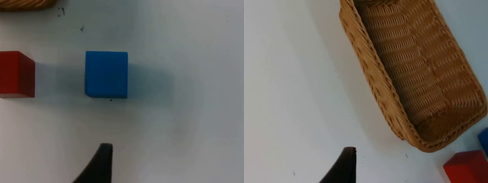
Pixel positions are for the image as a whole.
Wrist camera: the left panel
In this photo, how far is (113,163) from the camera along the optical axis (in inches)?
12.05

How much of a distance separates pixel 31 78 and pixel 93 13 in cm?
12.4

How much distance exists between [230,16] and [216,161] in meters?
0.20

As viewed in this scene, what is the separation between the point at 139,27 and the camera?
325 millimetres

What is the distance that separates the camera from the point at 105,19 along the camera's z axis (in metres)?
0.33

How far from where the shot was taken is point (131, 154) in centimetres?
30.7

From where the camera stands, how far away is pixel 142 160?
1.004 ft

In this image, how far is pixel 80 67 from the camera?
32.0cm

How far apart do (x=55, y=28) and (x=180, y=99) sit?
19.7 cm

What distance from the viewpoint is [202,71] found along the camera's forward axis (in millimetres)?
318

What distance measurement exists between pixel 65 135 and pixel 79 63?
0.10m

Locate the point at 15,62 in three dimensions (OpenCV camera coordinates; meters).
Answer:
(-0.121, -0.041, 0.268)

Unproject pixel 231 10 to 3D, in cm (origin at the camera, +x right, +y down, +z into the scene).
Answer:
(15.3, -12.2, 32.6)

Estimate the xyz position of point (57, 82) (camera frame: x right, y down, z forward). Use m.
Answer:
(-0.087, -0.022, 0.318)

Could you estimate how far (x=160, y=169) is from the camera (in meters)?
0.30

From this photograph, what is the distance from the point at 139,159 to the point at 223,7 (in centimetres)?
23.9

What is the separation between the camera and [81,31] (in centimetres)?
32.5

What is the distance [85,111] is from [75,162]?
0.07 m
